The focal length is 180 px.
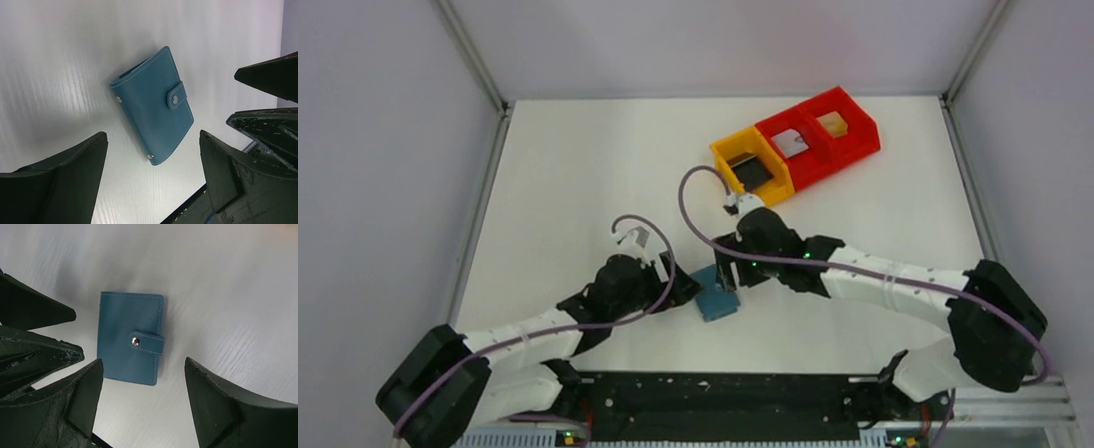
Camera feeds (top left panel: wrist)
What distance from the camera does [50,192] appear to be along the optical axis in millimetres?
69

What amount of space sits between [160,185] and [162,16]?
0.202 m

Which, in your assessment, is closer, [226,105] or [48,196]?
[48,196]

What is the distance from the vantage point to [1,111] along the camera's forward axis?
0.115 metres

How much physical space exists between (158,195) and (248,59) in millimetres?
340

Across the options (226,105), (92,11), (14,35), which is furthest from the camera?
(226,105)

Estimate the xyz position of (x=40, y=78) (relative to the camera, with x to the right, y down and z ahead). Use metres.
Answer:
(-0.079, -0.024, 0.128)

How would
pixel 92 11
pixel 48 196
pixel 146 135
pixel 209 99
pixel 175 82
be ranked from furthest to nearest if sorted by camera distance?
pixel 209 99, pixel 175 82, pixel 146 135, pixel 92 11, pixel 48 196

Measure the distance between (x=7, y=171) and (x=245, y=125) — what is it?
6.99 inches

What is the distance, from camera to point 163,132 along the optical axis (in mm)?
197

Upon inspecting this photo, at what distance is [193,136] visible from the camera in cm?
27.2

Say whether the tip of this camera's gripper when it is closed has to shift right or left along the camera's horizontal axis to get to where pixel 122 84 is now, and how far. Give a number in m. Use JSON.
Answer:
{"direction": "left", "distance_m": 0.026}

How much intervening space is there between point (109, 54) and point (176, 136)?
0.383 ft

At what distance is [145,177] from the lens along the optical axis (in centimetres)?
21.2

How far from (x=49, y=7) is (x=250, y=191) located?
0.162 metres

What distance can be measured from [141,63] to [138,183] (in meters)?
0.131

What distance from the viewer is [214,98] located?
305mm

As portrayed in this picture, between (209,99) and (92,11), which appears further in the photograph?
(209,99)

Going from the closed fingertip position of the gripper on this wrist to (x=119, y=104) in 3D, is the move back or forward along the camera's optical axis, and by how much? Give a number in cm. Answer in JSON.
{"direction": "forward", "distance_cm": 2.1}

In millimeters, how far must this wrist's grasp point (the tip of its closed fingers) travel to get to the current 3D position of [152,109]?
38

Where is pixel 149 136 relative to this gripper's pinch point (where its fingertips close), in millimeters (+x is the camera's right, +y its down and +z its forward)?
(-4, 5, 33)

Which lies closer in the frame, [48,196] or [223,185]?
[48,196]

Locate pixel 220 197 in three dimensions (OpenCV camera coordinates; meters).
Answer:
(0.038, 0.047, 0.100)

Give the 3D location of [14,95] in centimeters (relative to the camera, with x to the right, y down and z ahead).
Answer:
(-9.0, -1.1, 11.8)

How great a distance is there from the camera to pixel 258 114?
0.457 ft

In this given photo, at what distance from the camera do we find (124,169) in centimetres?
18.8

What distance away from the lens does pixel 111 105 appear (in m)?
0.170
